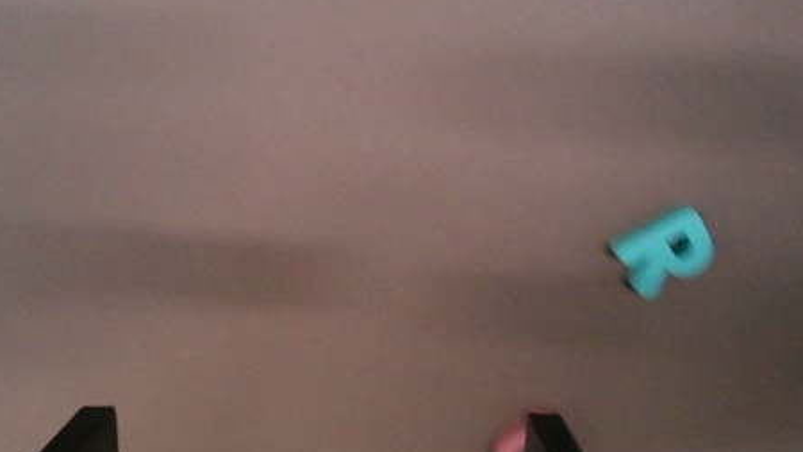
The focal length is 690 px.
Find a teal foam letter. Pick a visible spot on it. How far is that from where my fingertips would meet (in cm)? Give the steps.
Where the fingertips would meet: pixel (322, 446), depth ≈ 16.4 cm
Teal foam letter: pixel (671, 243), depth ≈ 27.7 cm
Forward = object depth - fingertip depth = 27.7 - 16.4 = 11.3 cm
Right of the fingertips ≈ 13.3 cm
Down from the fingertips ≈ -3.8 cm
Distance = sqrt(forward^2 + right^2 + down^2) = sqrt(11.3^2 + 13.3^2 + (-3.8)^2) = 17.9 cm
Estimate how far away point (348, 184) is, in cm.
26.9
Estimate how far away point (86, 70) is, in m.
0.26
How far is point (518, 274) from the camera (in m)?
0.28
